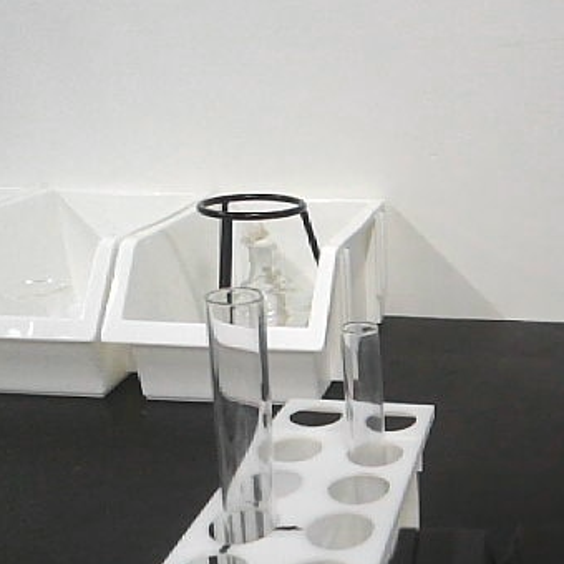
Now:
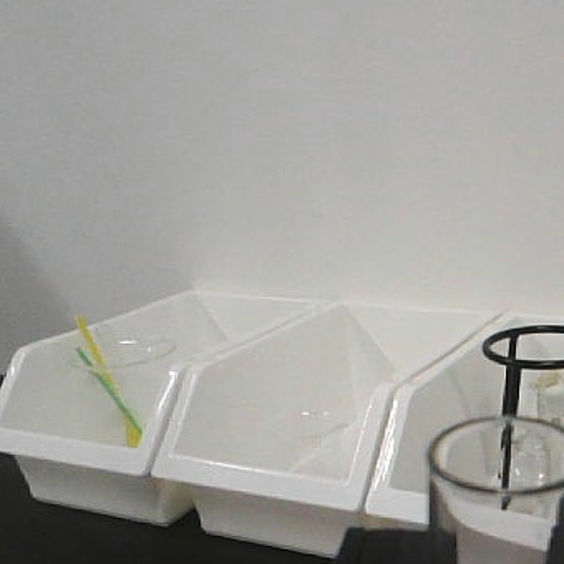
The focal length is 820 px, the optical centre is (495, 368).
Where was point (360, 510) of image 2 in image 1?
[96, 339]
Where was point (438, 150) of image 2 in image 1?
[139, 42]
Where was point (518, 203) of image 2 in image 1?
[219, 93]
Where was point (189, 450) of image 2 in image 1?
out of view
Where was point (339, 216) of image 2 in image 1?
[41, 104]
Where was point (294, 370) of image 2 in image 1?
[8, 246]
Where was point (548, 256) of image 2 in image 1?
[250, 142]
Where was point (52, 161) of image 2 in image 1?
out of view
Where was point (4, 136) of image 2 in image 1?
out of view
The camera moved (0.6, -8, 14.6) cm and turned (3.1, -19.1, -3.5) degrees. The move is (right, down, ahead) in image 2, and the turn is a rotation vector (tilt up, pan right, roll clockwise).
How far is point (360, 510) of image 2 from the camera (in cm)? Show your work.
In image 1: (96, 339)
Lens distortion: small
With the camera's turn undone = (96, 339) rotated by (-3.1, 19.1, 3.5) degrees = (398, 370)
Shift in y = 370 - 510 = -140 px
Pixels from centre = 370 - 368 = 2 px
Depth = (focal length * move down - pixels from centre * move ahead) / shift = (820 * (-8) - 2 * 14.6) / (-140) = (-6560 - 29.2) / (-140) = -6589.2 / (-140) = 47.1 cm
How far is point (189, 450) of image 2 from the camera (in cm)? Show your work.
In image 1: out of view, so can't triangulate
Depth by eye ≈ 54.4 cm
